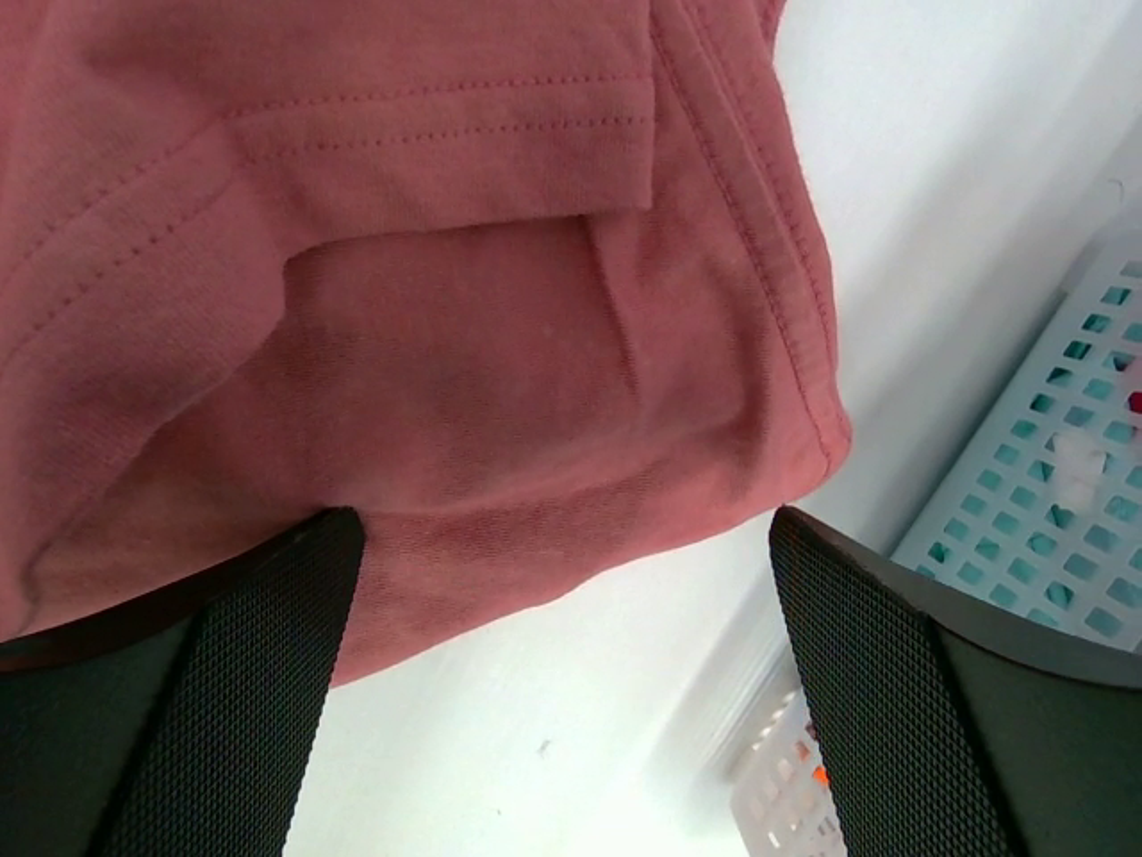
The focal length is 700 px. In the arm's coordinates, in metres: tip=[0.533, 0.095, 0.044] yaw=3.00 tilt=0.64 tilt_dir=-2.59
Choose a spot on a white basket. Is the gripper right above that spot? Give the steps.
White basket: at (1028, 527)
Where the gripper would land: (536, 486)
Offset right in the image ≈ 0.163 m
Offset up in the image ≈ -0.047 m
Image right, in the arm's axes = (cos(yaw), sin(yaw)) = (cos(3.00), sin(3.00)) = (-0.990, 0.141)
Image up, in the arm's axes = (-sin(yaw), cos(yaw)) = (-0.141, -0.990)
Move = offset right × image right + offset up × image up = 0.163 × (-0.990, 0.141) + (-0.047) × (-0.141, -0.990) = (-0.155, 0.070) m
New position = tip + move = (0.533, 0.095) + (-0.155, 0.070) = (0.378, 0.165) m
Length of the move = √((-0.155)² + 0.070²) = 0.170 m
Lined up (within 0.02 m)? 0.170 ≥ 0.02, so no
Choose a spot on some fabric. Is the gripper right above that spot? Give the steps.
Fabric: at (466, 272)
Where the gripper would land: (536, 486)
Offset right in the image ≈ -0.011 m
Offset up in the image ≈ 0.048 m
Image right, in the arm's axes = (cos(yaw), sin(yaw)) = (cos(3.00), sin(3.00)) = (-0.990, 0.141)
Image up, in the arm's axes = (-sin(yaw), cos(yaw)) = (-0.141, -0.990)
Move = offset right × image right + offset up × image up = -0.011 × (-0.990, 0.141) + 0.048 × (-0.141, -0.990) = (0.004, -0.049) m
New position = tip + move = (0.533, 0.095) + (0.004, -0.049) = (0.537, 0.046) m
Length of the move = √(0.004² + (-0.049)²) = 0.049 m
Lined up (within 0.02 m)? 0.049 ≥ 0.02, so no
